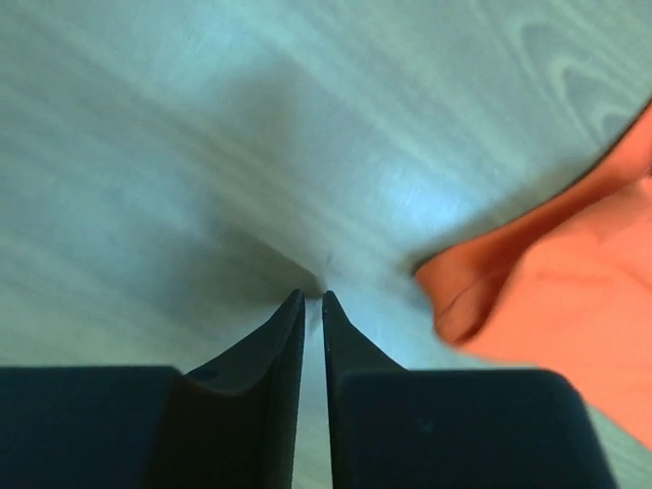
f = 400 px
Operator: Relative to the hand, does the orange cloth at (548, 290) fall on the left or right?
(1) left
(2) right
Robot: 2
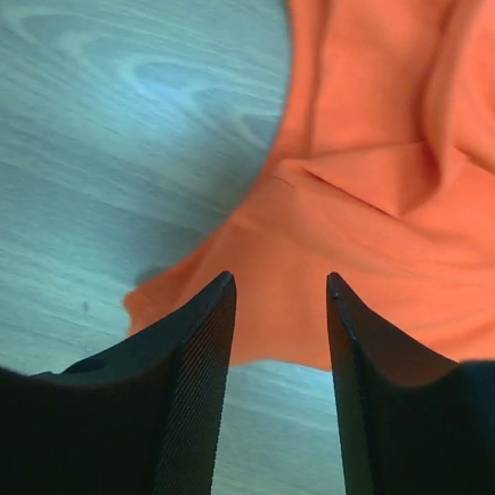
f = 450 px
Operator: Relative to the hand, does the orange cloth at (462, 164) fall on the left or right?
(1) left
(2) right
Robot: 2
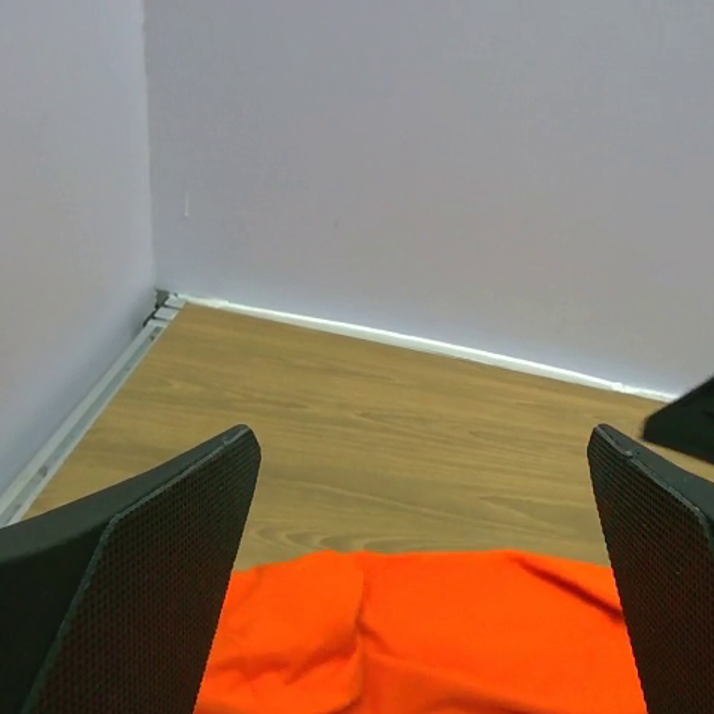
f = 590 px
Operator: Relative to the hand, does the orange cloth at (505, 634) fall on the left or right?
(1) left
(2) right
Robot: 2
